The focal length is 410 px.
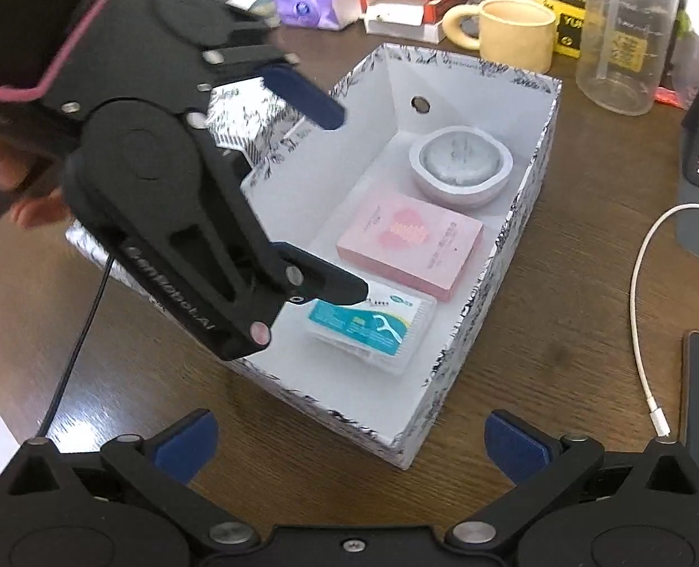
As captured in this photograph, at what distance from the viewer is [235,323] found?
12.7 cm

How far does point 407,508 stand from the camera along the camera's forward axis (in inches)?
8.50

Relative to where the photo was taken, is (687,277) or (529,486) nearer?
(529,486)

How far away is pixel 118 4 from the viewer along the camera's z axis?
9.6cm

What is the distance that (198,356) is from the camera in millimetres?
292

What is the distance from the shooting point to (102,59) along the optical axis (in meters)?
0.092

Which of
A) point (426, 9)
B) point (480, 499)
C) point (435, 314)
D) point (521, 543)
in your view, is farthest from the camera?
point (426, 9)

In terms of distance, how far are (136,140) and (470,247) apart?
0.759 feet

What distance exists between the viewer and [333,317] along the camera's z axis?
268 millimetres

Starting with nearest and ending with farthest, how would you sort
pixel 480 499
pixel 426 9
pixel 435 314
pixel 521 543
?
1. pixel 521 543
2. pixel 480 499
3. pixel 435 314
4. pixel 426 9

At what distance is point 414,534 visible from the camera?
53 mm

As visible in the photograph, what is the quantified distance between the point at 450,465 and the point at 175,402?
19.7cm

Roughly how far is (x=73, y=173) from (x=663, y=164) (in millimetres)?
449

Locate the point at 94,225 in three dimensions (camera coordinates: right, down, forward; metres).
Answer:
(-0.070, -0.017, 0.098)

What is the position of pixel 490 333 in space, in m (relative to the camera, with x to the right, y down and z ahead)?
(0.093, 0.032, 0.261)

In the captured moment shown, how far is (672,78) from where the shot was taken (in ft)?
1.108

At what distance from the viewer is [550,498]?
0.060 m

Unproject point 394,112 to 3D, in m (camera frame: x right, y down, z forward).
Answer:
(0.038, -0.153, 0.345)

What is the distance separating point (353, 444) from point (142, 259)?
0.603 feet

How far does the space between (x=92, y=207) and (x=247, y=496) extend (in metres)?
0.210

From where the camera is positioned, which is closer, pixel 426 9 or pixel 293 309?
pixel 293 309

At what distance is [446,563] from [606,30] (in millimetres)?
455
